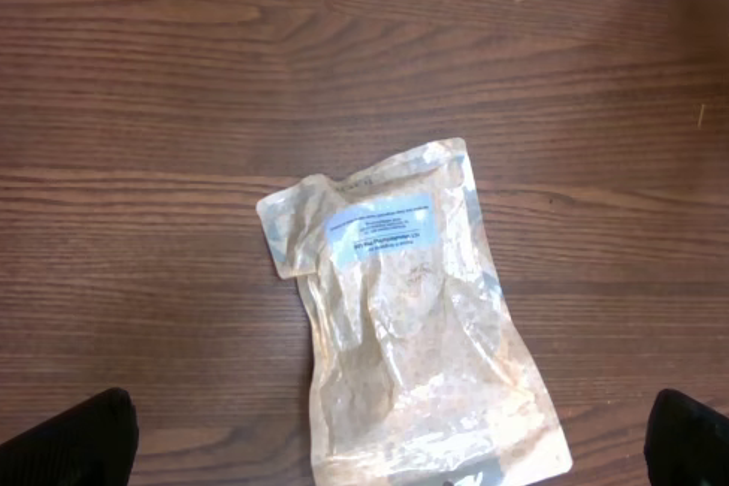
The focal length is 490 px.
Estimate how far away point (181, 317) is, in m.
0.308
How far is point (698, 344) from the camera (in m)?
0.377
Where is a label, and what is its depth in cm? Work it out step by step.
Location: (386, 226)
Edge pixels: (327, 240), (433, 215)
Size in the image = √((433 - 327)² + (240 - 215)²) = 109 px
True size ≈ 7.3 cm
Depth = focal length × true size / size in the image = 490 × 7.3 / 109 = 32.8 cm
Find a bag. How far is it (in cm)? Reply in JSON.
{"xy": [438, 435], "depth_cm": 29.8}
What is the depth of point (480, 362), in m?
0.309
